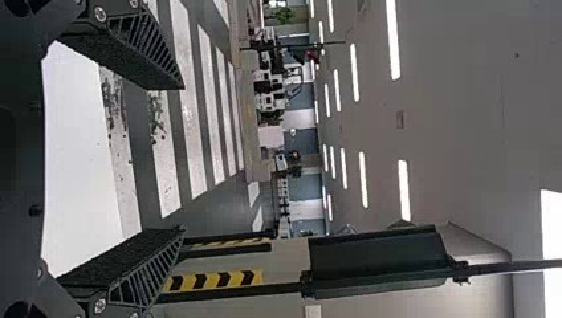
Answer this for the image: pixel (292, 257) closer to the camera than pixel (233, 211)?
=> Yes.
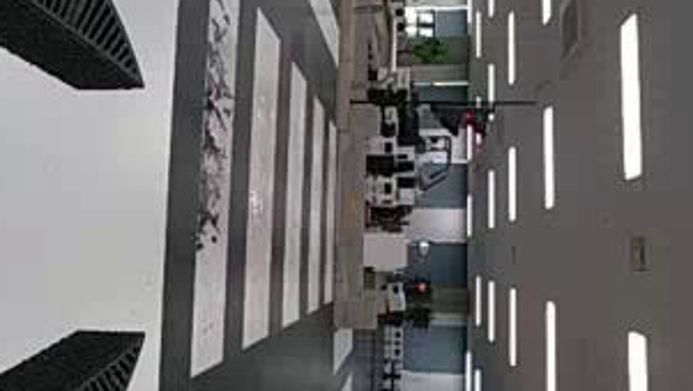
Answer this for the image: pixel (353, 86) closer to the camera than pixel (454, 196)?
=> Yes.
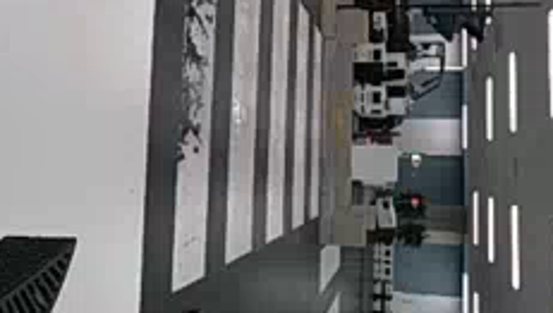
Answer this for the image: pixel (197, 204) closer to the camera than pixel (539, 41)?
=> Yes.
